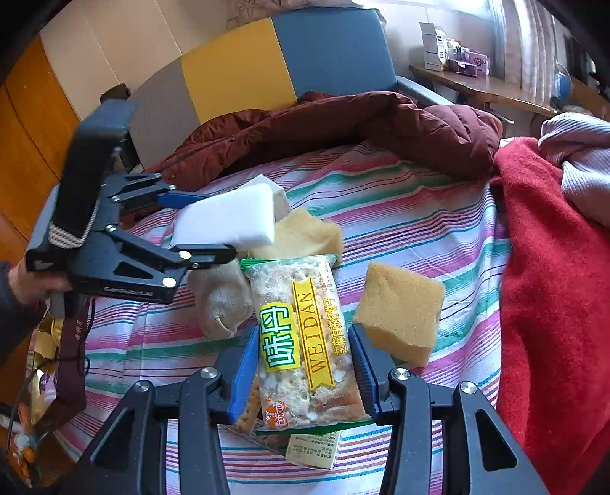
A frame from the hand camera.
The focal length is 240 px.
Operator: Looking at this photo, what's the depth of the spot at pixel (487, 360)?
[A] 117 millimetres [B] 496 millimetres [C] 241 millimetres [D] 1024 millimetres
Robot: A
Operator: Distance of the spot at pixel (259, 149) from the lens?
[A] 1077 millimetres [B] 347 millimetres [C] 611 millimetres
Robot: B
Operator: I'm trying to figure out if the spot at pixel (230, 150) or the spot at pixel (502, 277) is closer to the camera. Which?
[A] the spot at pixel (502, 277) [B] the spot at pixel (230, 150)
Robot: A
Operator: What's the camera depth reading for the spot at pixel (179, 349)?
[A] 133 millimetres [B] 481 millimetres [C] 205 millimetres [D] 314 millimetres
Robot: C
